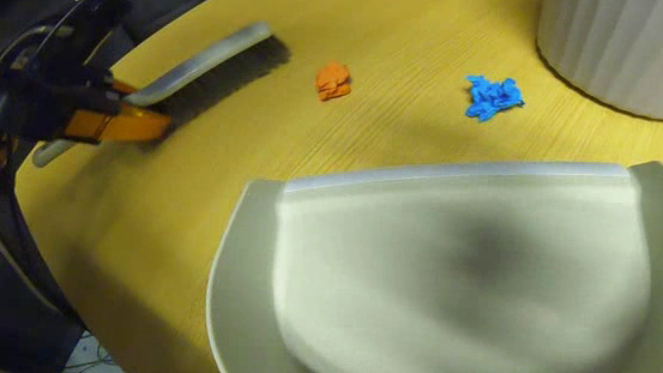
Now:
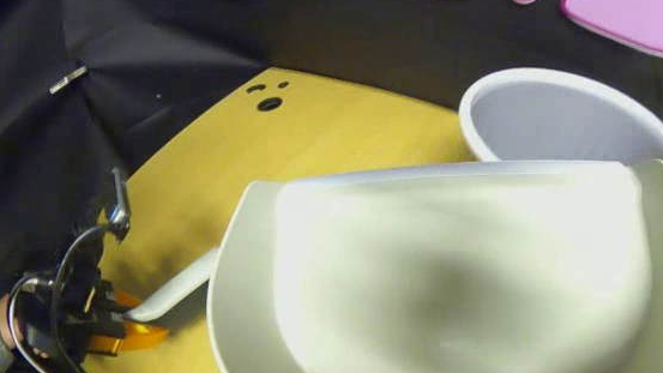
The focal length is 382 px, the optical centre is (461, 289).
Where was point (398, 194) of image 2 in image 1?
moved
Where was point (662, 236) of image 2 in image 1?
moved
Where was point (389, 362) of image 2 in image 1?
moved
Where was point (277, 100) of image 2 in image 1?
out of view
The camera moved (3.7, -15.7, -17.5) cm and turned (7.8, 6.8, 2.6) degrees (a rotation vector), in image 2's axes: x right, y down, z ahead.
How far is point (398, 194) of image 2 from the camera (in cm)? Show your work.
Match in image 1: it moved, so can't triangulate
Depth ≈ 16.9 cm
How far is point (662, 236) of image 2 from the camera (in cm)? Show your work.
Match in image 1: it moved, so can't triangulate
Depth ≈ 15.7 cm
